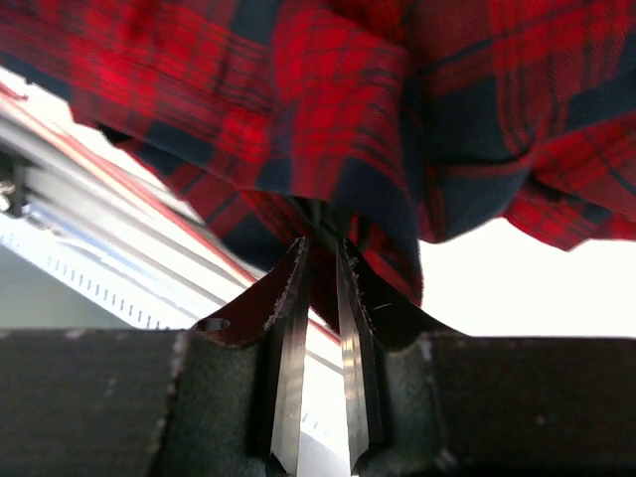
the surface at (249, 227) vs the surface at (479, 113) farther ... the surface at (249, 227)
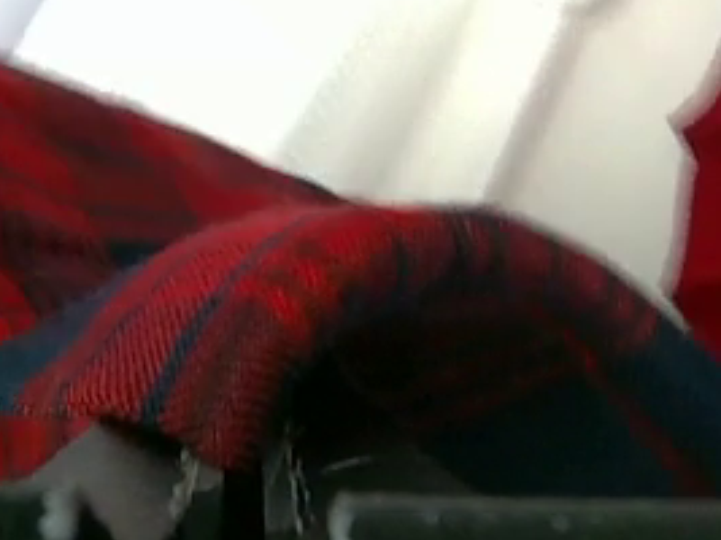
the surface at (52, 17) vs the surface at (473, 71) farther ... the surface at (52, 17)
